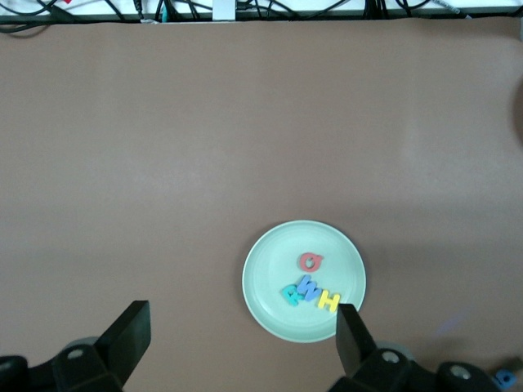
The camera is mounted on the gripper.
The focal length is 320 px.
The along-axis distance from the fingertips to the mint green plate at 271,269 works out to 36.5 centimeters.
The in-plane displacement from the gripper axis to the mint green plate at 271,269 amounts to 2.3 centimeters to the right and 8.8 centimeters down.
